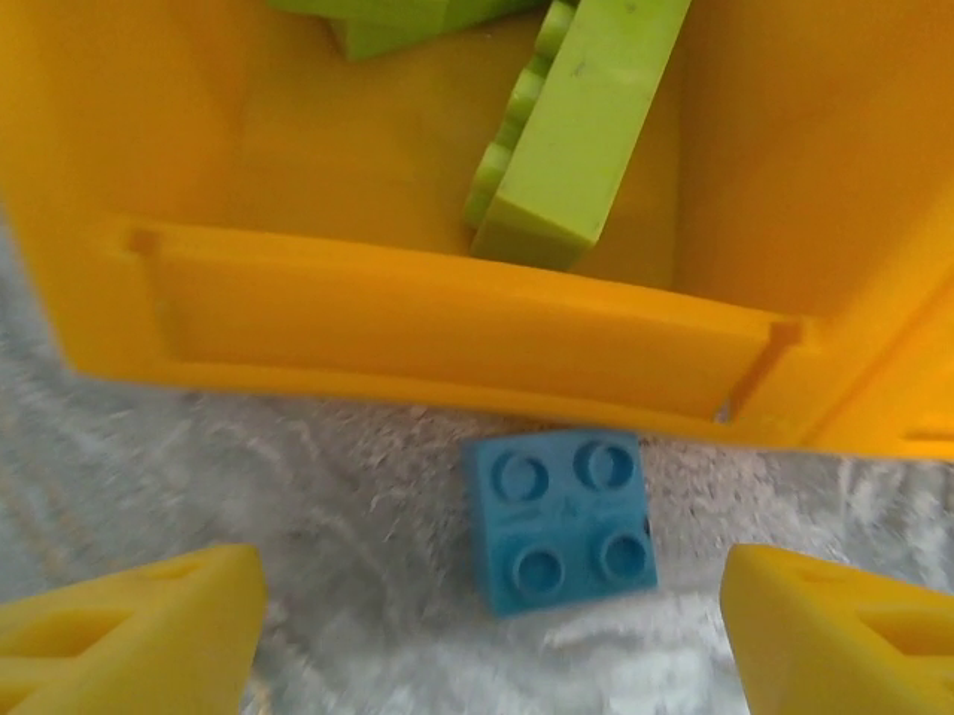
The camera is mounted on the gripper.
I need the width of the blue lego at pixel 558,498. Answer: ~32 mm
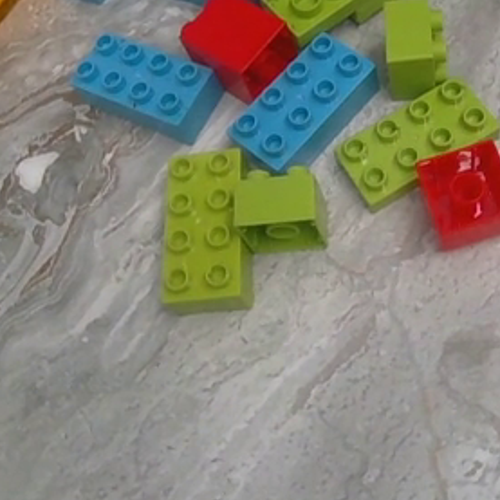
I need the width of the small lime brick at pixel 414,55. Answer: ~24 mm
